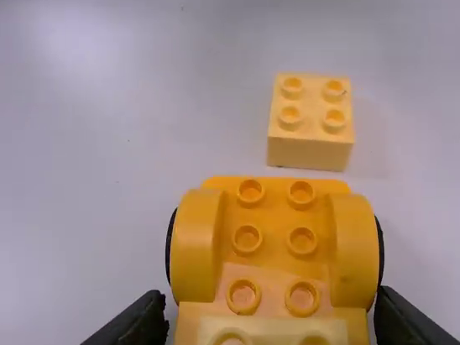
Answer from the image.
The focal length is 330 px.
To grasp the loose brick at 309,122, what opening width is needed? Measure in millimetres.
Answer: For the loose brick at 309,122, the width is 32 mm.
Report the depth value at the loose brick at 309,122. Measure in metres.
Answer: The loose brick at 309,122 has a depth from the camera of 0.125 m.
